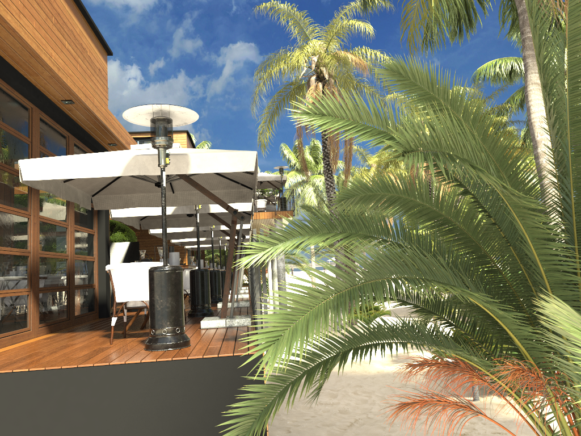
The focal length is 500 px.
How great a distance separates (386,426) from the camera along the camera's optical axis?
7.56 meters

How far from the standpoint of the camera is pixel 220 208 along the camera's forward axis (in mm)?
8527

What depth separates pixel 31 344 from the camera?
17.6ft

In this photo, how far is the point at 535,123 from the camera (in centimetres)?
1048

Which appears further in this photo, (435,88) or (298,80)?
(298,80)

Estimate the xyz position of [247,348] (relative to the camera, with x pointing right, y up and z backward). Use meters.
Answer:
(-0.36, -1.16, -4.17)

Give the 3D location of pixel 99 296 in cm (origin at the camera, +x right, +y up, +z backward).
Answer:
(-326, -150, -858)

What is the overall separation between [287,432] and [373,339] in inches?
186

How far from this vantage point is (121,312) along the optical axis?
9616 mm

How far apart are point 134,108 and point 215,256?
34.2 m

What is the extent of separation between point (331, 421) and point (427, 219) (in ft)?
16.0

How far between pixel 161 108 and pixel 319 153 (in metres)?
47.6

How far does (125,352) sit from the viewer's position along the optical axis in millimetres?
4323

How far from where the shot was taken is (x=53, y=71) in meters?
5.62

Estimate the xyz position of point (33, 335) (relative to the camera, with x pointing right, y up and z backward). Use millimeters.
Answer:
(-3027, -1491, -5918)

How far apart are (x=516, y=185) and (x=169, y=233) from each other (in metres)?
11.3

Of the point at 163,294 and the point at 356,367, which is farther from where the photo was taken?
the point at 356,367

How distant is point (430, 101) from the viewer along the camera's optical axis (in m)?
4.55

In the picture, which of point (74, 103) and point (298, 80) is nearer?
point (74, 103)

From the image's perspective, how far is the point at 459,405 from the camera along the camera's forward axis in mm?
3921

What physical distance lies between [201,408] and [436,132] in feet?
8.97

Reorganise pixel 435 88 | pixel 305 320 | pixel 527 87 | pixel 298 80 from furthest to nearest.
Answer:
pixel 298 80 → pixel 527 87 → pixel 435 88 → pixel 305 320

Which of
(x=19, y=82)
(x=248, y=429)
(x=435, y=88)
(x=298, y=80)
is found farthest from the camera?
(x=298, y=80)
